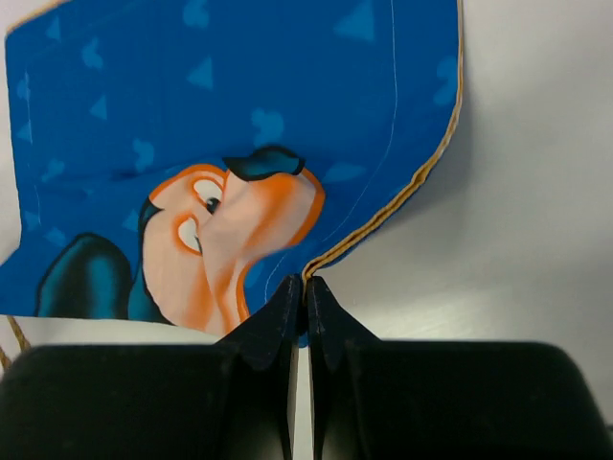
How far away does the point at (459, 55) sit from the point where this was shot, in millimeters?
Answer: Estimated at 239 mm.
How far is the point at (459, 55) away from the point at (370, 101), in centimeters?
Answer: Best guess: 6.2 cm.
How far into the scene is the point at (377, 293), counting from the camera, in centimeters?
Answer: It's 28.0 cm away.
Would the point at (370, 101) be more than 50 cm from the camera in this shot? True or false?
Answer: False
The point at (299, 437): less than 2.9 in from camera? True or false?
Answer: False
